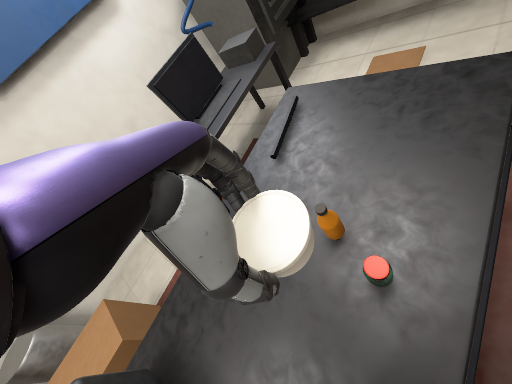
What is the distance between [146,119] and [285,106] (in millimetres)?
2047

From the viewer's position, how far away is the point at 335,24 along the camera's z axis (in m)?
2.828

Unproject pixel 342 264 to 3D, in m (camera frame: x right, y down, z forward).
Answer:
(0.271, 0.227, 0.648)

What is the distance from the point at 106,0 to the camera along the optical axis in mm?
2065

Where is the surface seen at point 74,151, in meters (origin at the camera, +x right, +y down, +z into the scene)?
(-0.080, -0.018, 0.092)

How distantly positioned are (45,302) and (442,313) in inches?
27.77

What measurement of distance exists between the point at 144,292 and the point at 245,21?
126.62 inches

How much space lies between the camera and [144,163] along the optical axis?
0.368ft

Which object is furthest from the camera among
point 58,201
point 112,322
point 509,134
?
point 112,322

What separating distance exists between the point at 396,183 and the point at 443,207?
0.139 m

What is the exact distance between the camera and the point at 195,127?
0.183 meters

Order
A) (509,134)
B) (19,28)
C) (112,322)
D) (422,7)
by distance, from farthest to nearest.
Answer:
1. (422,7)
2. (19,28)
3. (112,322)
4. (509,134)

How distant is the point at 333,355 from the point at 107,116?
2.788 meters

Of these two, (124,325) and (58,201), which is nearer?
(58,201)

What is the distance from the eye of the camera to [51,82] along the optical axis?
190.1 centimetres

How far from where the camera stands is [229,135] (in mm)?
2966

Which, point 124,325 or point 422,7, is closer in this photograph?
point 124,325

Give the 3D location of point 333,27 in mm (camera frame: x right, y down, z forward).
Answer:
(1074, -2279, 2871)

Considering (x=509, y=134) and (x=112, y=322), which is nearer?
(x=509, y=134)

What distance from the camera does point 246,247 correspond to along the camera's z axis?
0.287 m

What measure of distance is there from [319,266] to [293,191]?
1.060 ft

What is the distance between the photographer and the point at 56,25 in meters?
1.796

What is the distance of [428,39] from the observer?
1.974 metres
